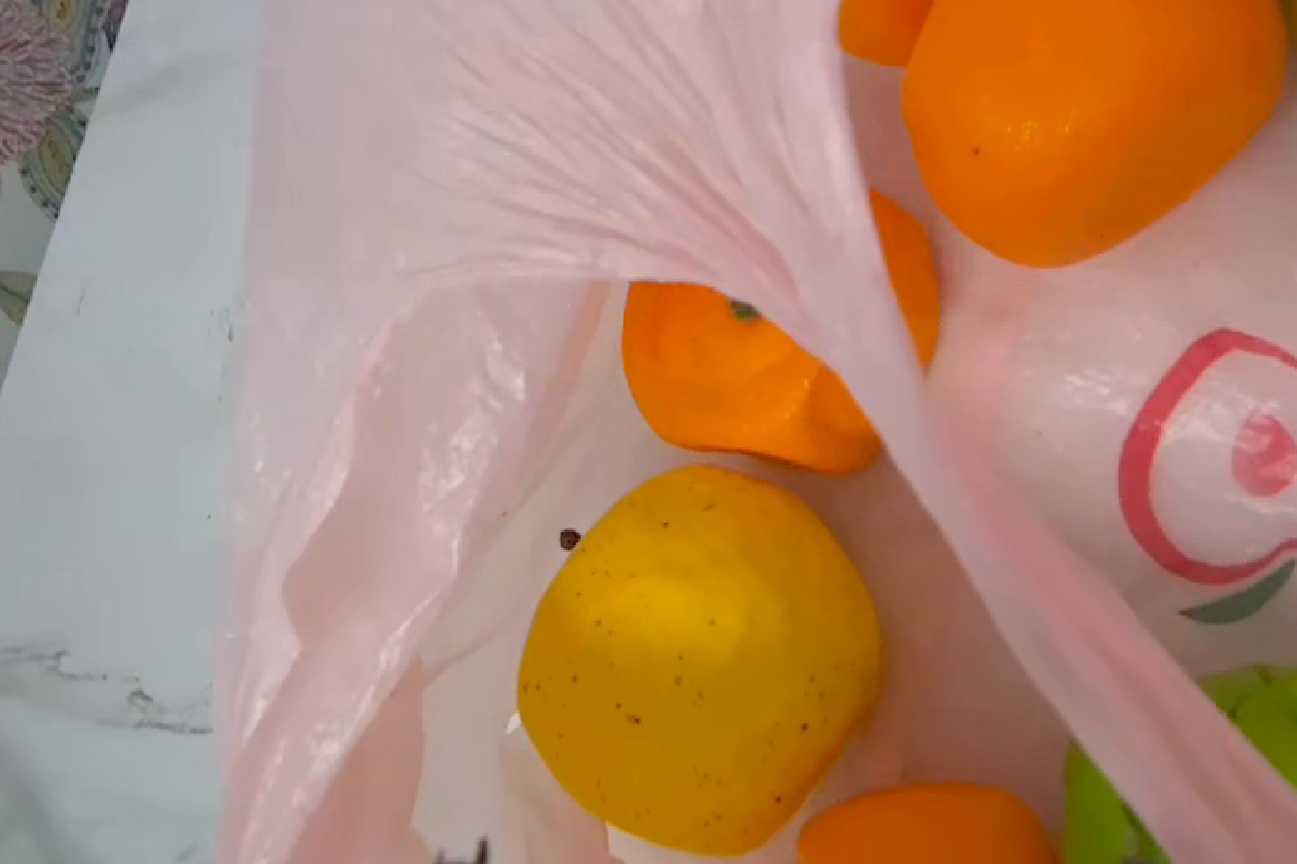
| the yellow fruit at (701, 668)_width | 6.7 cm. |
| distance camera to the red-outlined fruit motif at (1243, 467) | 23.1 cm. |
